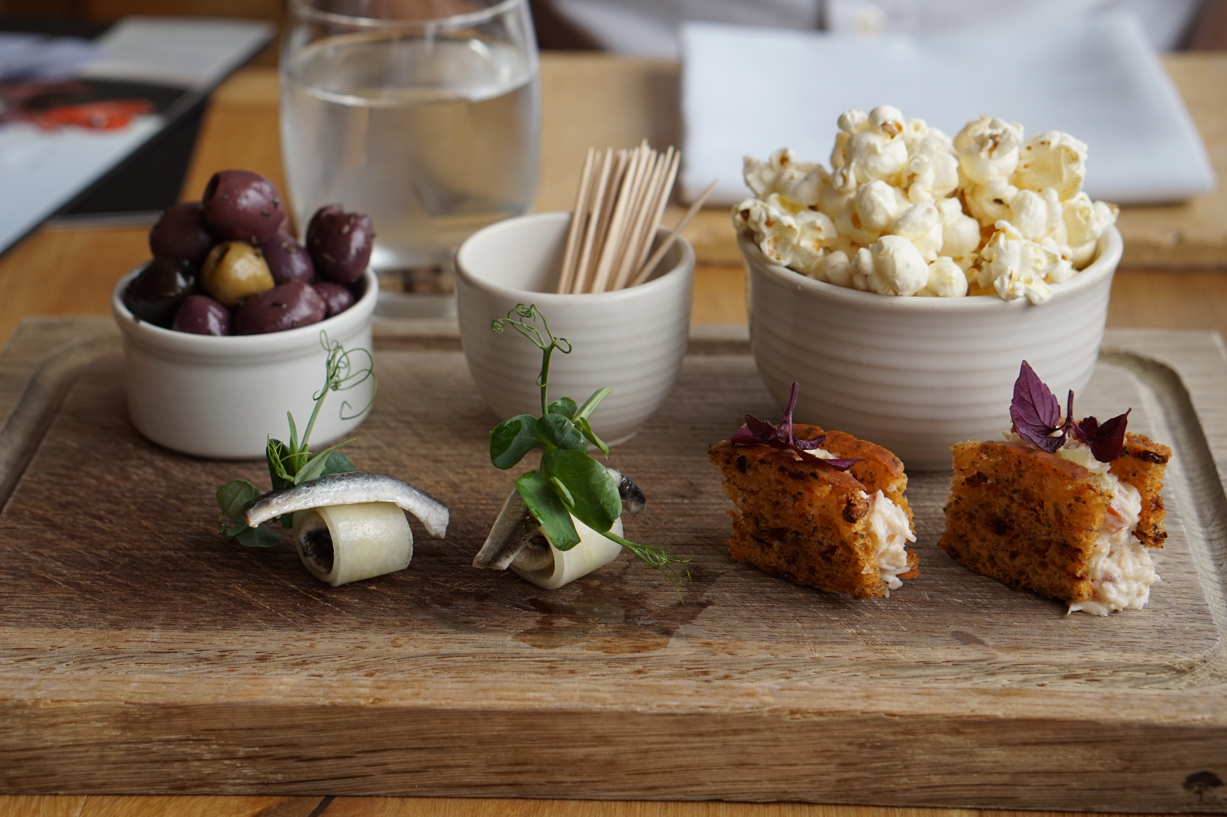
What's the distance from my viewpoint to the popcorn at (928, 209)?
48.0 centimeters
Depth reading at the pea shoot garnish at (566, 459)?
45.8 centimeters
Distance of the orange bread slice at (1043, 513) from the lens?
46.0 centimeters
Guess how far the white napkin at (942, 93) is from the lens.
79.1 centimeters
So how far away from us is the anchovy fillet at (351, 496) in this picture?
46.6 centimeters
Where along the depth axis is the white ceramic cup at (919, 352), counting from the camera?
49.4 centimeters
